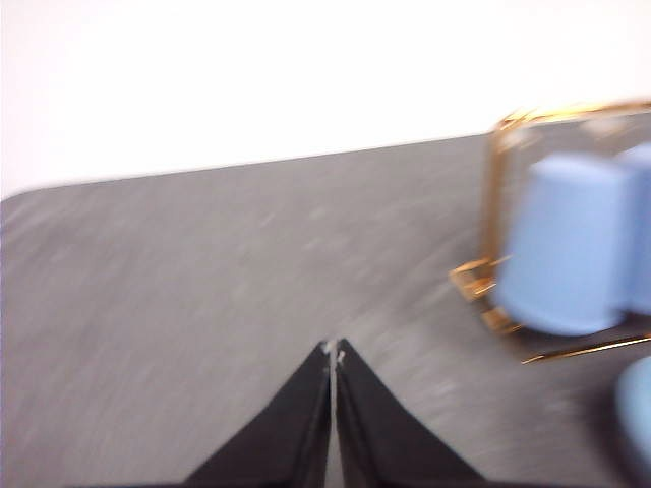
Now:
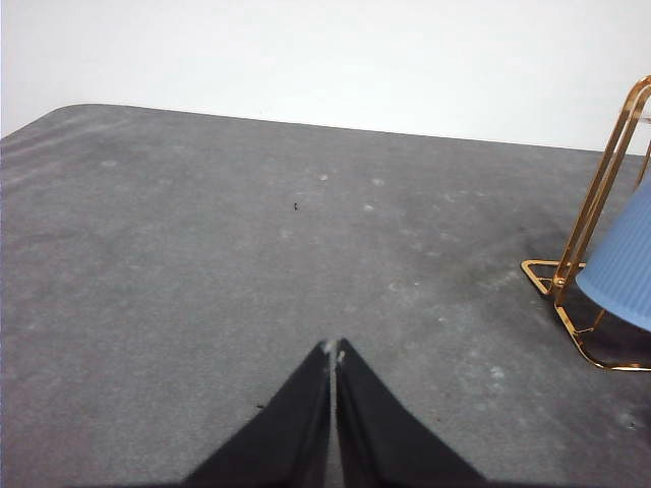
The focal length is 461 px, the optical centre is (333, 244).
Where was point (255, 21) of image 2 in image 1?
[169, 83]
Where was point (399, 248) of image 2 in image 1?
[345, 281]
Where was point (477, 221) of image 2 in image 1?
[411, 235]
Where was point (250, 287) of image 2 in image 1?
[217, 355]
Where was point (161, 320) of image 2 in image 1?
[142, 411]
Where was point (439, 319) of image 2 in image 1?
[390, 345]
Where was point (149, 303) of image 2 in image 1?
[127, 396]
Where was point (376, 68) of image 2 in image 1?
[294, 102]
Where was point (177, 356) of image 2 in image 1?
[164, 442]
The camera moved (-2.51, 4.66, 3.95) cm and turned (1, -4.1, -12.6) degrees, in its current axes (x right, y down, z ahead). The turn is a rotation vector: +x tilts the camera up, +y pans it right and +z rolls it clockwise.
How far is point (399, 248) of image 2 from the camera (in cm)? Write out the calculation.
Same point in image 1: (345, 281)
Lens distortion: small
Corrected for the turn = (345, 281) rotated by (-1, 4.1, 12.6) degrees = (369, 295)
Shift in y = 295 - 248 = 47 px
Pixels from centre = 295 - 244 = 51 px
Depth = (focal length * move down - pixels from centre * move ahead) / shift = (461 * 4.66 - 51 * 3.95) / 47 = (2148.26 - 201.45) / 47 = 1946.81 / 47 = 41.4 cm
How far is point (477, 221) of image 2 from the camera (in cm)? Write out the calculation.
Same point in image 1: (411, 235)
Lens distortion: small
Corrected for the turn = (411, 235) rotated by (-1, 4.1, 12.6) degrees = (444, 264)
Shift in y = 264 - 221 = 43 px
Pixels from centre = 264 - 244 = 20 px
Depth = (focal length * move down - pixels from centre * move ahead) / shift = (461 * 4.66 - 20 * 3.95) / 43 = (2148.26 - 79) / 43 = 2069.26 / 43 = 48.1 cm
